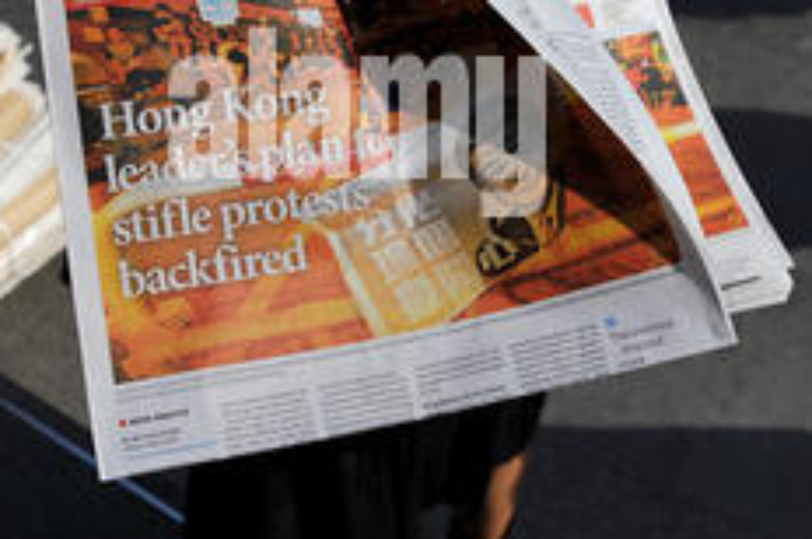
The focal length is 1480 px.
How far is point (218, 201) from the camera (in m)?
0.811
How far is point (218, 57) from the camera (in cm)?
81.4
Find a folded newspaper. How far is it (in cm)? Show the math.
Pixel: (362, 166)
Endpoints: (54, 103), (782, 250)
Span in the image = √((782 − 54)² + (250 − 103)²) = 743 px
Actual span ≈ 40.9 cm
Depth = focal length × actual span / span in the image = 1480 × 40.9 / 743 = 81.5 cm
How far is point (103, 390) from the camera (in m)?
0.791
